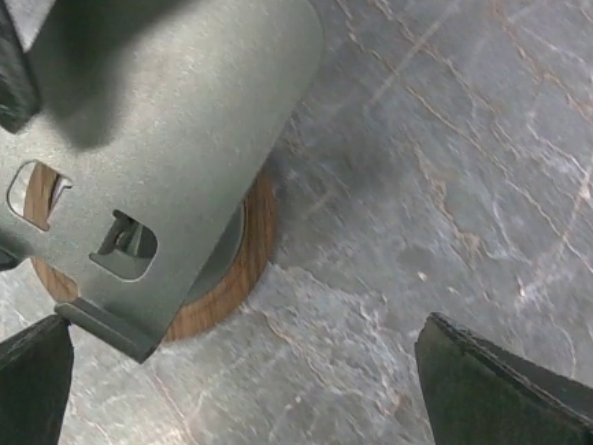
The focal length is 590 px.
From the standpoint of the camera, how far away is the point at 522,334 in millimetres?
229

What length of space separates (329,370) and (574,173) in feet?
0.392

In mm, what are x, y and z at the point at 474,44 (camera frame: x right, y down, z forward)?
(68, -68, 236)

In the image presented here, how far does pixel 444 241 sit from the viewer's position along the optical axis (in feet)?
0.756

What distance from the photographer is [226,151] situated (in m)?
0.146

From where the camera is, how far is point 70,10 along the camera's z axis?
0.484 feet

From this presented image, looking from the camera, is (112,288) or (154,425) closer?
(112,288)

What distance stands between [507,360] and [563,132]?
0.498ft

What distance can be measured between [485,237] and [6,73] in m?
0.176

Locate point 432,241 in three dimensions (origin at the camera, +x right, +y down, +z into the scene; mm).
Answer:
(51, 8, 230)

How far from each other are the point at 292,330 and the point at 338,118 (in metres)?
0.084

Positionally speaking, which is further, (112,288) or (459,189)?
(459,189)

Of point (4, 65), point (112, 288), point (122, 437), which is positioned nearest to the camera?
point (4, 65)

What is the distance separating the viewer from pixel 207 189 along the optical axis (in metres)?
0.146

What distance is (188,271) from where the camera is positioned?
0.145m

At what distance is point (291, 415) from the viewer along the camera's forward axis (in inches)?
8.81

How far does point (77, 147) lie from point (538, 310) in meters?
0.177

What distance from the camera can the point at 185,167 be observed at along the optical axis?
0.146 meters

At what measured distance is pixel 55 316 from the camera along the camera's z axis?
0.438 ft

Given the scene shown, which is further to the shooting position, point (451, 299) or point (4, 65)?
point (451, 299)

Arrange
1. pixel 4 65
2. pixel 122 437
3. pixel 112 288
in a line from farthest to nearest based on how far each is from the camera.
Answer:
pixel 122 437
pixel 112 288
pixel 4 65

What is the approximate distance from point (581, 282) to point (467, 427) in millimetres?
138

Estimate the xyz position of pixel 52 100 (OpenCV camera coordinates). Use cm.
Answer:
(-6.2, -3.1, 14.7)
